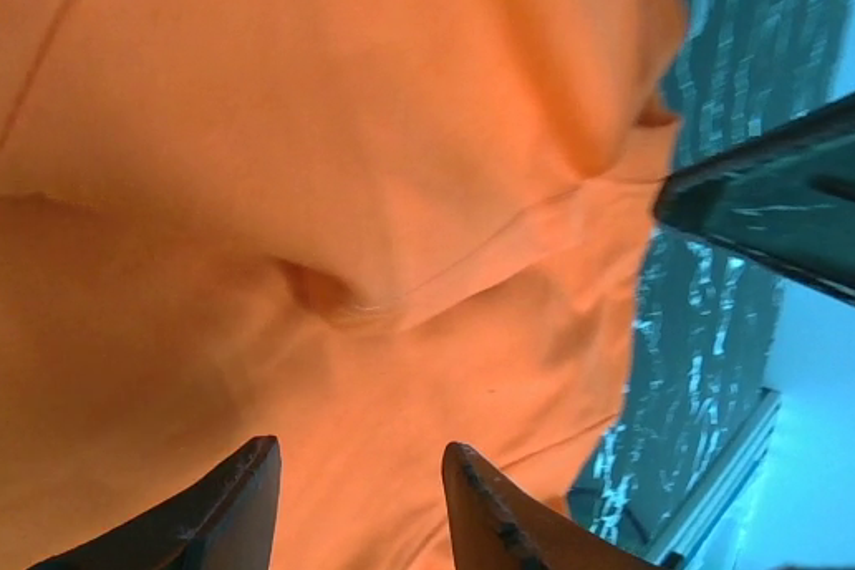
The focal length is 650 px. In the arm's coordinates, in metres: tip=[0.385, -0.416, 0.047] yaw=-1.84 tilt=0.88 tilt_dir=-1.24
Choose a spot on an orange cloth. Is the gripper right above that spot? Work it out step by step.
Orange cloth: at (143, 120)
Spot straight below the gripper: (289, 419)
Offset right in the image ≈ -0.039 m
Offset up in the image ≈ 0.073 m
Image right, in the arm's axes = (cos(yaw), sin(yaw)) = (cos(-1.84), sin(-1.84)) = (-0.266, -0.964)
Image up, in the arm's axes = (-sin(yaw), cos(yaw)) = (0.964, -0.266)
Move = offset right · image right + offset up · image up = -0.039 · (-0.266, -0.964) + 0.073 · (0.964, -0.266) = (0.081, 0.018) m
Goal = tip + move = (0.385, -0.416) + (0.081, 0.018) = (0.466, -0.398) m
Distance to move = √(0.081² + 0.018²) = 0.083 m
Lined up (within 0.02 m)? 0.083 ≥ 0.02, so no
